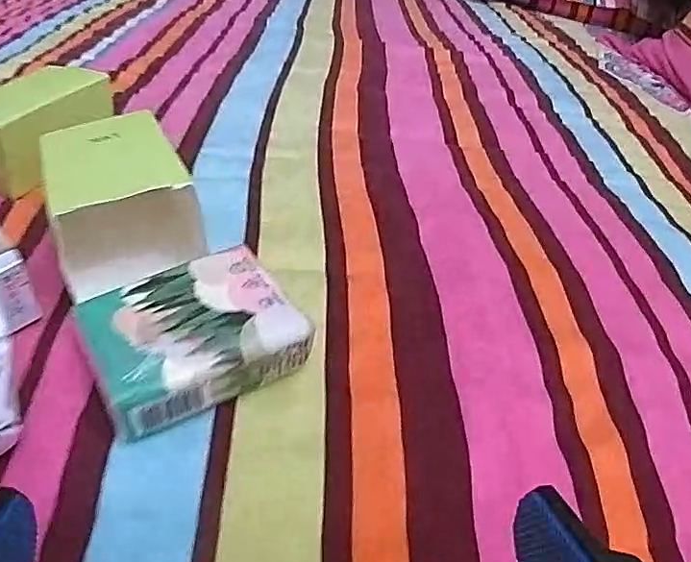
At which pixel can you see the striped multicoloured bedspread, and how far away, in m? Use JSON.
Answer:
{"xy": [367, 269], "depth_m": 0.259}

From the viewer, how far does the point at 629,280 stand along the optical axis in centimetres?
27.4

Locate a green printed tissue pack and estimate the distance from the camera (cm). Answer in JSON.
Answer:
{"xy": [199, 341], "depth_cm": 18.3}

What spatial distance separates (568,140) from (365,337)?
0.894ft

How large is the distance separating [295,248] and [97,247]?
0.304 ft

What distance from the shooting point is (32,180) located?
0.951 ft

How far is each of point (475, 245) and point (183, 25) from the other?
446mm

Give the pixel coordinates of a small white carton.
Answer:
(2, 279)

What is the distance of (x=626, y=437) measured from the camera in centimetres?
19.7

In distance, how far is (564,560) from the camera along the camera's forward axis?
8.8 centimetres

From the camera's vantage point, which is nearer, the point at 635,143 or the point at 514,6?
the point at 635,143

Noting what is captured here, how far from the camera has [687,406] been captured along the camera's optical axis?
0.210 meters

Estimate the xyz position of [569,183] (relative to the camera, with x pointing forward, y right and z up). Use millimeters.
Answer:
(353, 143, 63)

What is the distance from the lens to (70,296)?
0.745 ft

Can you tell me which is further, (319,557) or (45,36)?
(45,36)

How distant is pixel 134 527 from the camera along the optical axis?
0.154m

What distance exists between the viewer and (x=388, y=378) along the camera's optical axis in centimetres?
21.0

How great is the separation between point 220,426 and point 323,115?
260mm

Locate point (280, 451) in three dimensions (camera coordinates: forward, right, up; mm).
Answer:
(182, -20, -54)
